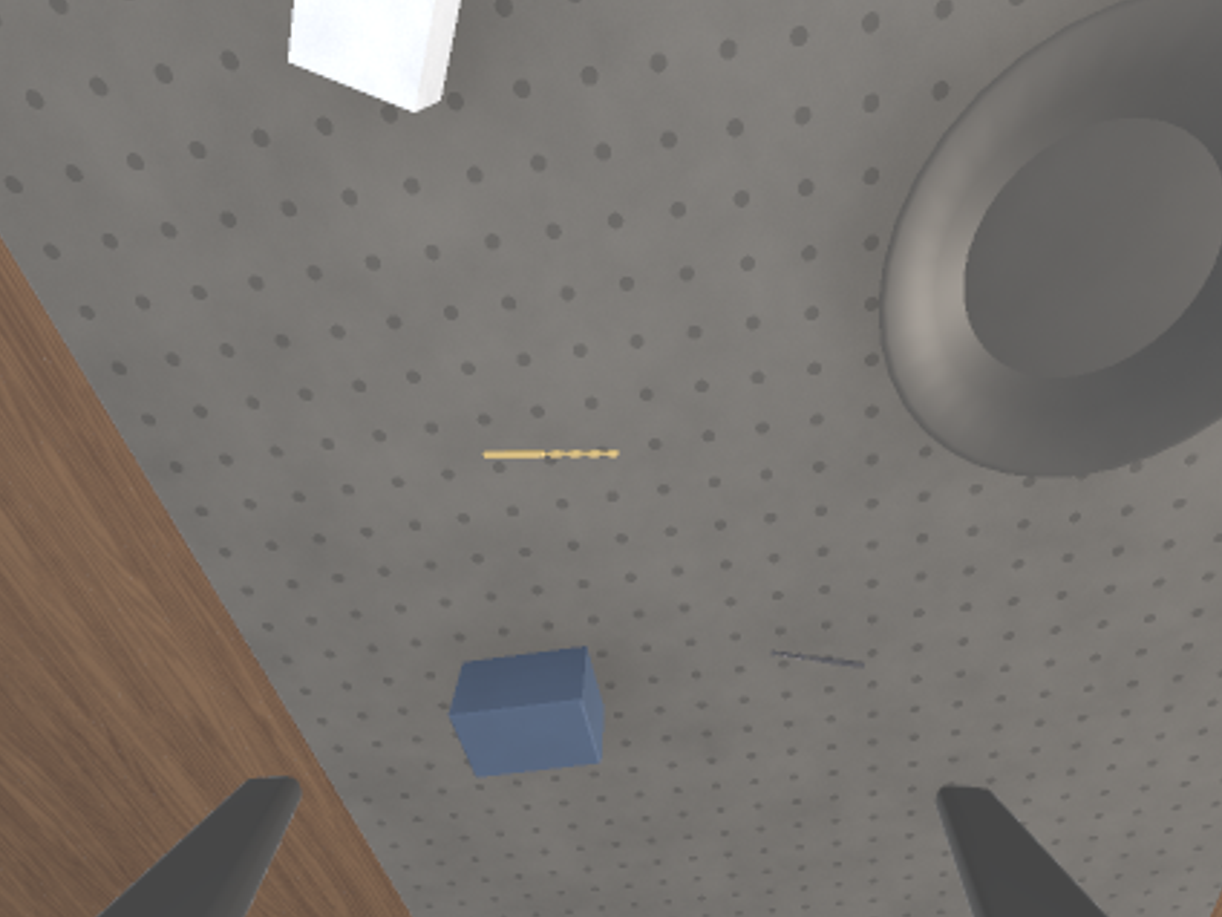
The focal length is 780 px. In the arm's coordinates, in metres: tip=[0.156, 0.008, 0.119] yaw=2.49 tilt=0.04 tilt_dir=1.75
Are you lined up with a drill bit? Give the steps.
Drill bit: pixel (543, 454)
Where the gripper would land: (631, 321)
Offset right in the picture ~ -0.039 m
Offset up in the picture ~ -0.056 m
Picture right, in the arm's axes = (cos(yaw), sin(yaw)) = (cos(2.49), sin(2.49)) = (-0.795, 0.606)
Picture up, in the arm's axes = (-sin(yaw), cos(yaw)) = (-0.606, -0.795)
Move = offset right * picture right + offset up * picture up = -0.039 * (-0.795, 0.606) + (-0.056) * (-0.606, -0.795) = (0.065, 0.021) m
New position = tip + move = (0.156, 0.008) + (0.065, 0.021) = (0.221, 0.029) m
Distance to move = sqrt(0.065**2 + 0.021**2) = 0.068 m
Lined up (within 0.02 m)? 0.068 >= 0.02, so no
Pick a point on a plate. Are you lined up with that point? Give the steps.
Plate: pixel (1128, 232)
Where the gripper would land: (631, 321)
Offset right in the picture ~ 0.179 m
Offset up in the picture ~ 0.033 m
Picture right, in the arm's axes = (cos(yaw), sin(yaw)) = (cos(2.49), sin(2.49)) = (-0.795, 0.606)
Picture up, in the arm's axes = (-sin(yaw), cos(yaw)) = (-0.606, -0.795)
Move = offset right * picture right + offset up * picture up = 0.179 * (-0.795, 0.606) + 0.033 * (-0.606, -0.795) = (-0.162, 0.082) m
New position = tip + move = (0.156, 0.008) + (-0.162, 0.082) = (-0.006, 0.090) m
Distance to move = sqrt((-0.162)**2 + 0.082**2) = 0.182 m
Lined up (within 0.02 m)? 0.182 >= 0.02, so no
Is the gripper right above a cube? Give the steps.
Cube: pixel (373, 12)
Where the gripper would land: (631, 321)
Offset right in the picture ~ -0.069 m
Offset up in the picture ~ 0.099 m
Picture right, in the arm's axes = (cos(yaw), sin(yaw)) = (cos(2.49), sin(2.49)) = (-0.795, 0.606)
Picture up, in the arm's axes = (-sin(yaw), cos(yaw)) = (-0.606, -0.795)
Move = offset right * picture right + offset up * picture up = -0.069 * (-0.795, 0.606) + 0.099 * (-0.606, -0.795) = (-0.005, -0.121) m
New position = tip + move = (0.156, 0.008) + (-0.005, -0.121) = (0.151, -0.113) m
Distance to move = sqrt((-0.005)**2 + (-0.121)**2) = 0.121 m
Lined up (within 0.02 m)? 0.121 >= 0.02, so no
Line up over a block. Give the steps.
Block: pixel (528, 713)
Where the gripper would land: (631, 321)
Offset right in the picture ~ -0.052 m
Offset up in the picture ~ -0.174 m
Picture right, in the arm's axes = (cos(yaw), sin(yaw)) = (cos(2.49), sin(2.49)) = (-0.795, 0.606)
Picture up, in the arm's axes = (-sin(yaw), cos(yaw)) = (-0.606, -0.795)
Move = offset right * picture right + offset up * picture up = -0.052 * (-0.795, 0.606) + (-0.174) * (-0.606, -0.795) = (0.147, 0.107) m
New position = tip + move = (0.156, 0.008) + (0.147, 0.107) = (0.303, 0.115) m
Distance to move = sqrt(0.147**2 + 0.107**2) = 0.182 m
Lined up before the move (within 0.02 m)? 0.182 >= 0.02, so no
